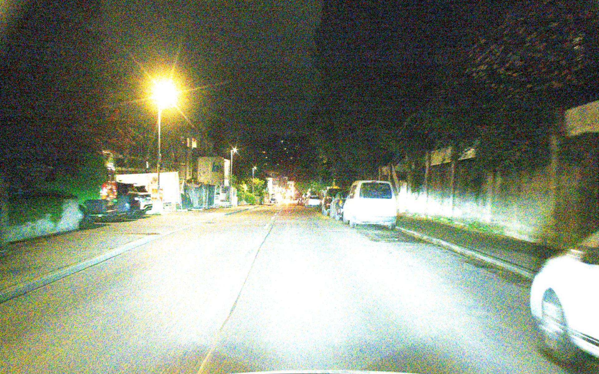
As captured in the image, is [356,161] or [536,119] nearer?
[536,119]

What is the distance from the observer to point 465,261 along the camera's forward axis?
10251mm

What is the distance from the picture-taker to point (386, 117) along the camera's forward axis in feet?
92.2

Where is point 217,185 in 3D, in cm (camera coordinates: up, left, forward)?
(-16, 851, 4953)

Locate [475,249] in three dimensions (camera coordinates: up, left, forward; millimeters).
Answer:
(-1437, -3941, 11568)

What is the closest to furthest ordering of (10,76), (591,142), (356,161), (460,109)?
(591,142), (10,76), (460,109), (356,161)

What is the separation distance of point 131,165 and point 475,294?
1399 inches

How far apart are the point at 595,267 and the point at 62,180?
1683 cm

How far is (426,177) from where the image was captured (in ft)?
79.4

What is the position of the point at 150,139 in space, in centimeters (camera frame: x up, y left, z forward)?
(372, 1338, 4392)

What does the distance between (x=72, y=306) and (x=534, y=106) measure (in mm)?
12115

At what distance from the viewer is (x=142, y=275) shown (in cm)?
854

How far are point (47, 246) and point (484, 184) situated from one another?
513 inches

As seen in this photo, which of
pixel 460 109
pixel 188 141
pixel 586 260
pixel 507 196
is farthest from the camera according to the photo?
pixel 188 141

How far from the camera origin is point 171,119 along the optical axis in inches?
1703

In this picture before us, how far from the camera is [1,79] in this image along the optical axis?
469 inches

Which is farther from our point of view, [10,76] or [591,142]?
[10,76]

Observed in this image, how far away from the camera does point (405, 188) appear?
29.7 m

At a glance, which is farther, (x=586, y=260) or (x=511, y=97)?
(x=511, y=97)

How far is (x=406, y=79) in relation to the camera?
23.0 m

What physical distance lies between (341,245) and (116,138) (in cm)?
804

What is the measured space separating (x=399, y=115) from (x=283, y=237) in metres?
14.7

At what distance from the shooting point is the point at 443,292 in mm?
7207
